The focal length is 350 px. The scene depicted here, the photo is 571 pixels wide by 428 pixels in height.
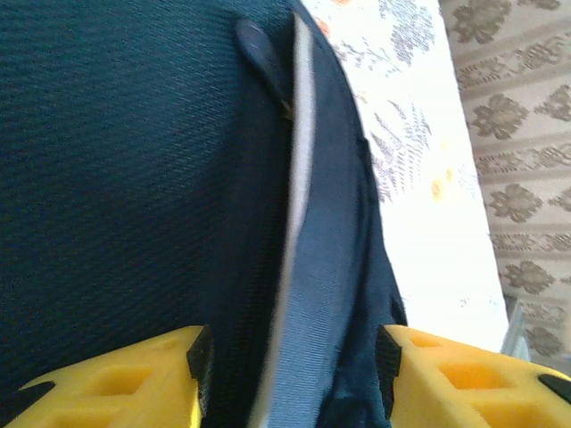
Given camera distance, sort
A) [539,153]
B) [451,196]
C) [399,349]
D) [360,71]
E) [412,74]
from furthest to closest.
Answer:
1. [539,153]
2. [451,196]
3. [412,74]
4. [360,71]
5. [399,349]

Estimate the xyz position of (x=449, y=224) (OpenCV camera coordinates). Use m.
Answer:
(0.196, 0.012, 0.422)

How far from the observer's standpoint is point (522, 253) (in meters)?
0.58

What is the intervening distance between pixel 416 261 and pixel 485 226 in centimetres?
22.4

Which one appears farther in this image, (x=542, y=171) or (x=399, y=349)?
(x=542, y=171)

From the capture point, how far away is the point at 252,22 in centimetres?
12.0

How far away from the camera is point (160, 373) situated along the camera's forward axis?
2.62 inches

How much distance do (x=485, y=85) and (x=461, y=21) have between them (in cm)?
9.6

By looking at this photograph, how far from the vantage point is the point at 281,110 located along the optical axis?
125mm

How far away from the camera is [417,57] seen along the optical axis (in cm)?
38.0

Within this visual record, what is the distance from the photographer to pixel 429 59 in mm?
401

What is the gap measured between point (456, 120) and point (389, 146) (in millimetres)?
179

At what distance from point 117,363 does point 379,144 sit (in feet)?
0.96

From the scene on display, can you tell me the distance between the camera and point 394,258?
13.00 inches

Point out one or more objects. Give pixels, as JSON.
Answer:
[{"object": "bag", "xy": [134, 177]}]

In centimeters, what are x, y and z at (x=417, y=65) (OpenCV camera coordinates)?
(14.3, -16.5, 38.0)

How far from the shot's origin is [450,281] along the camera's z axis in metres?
0.42

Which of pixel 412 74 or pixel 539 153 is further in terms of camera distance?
pixel 539 153
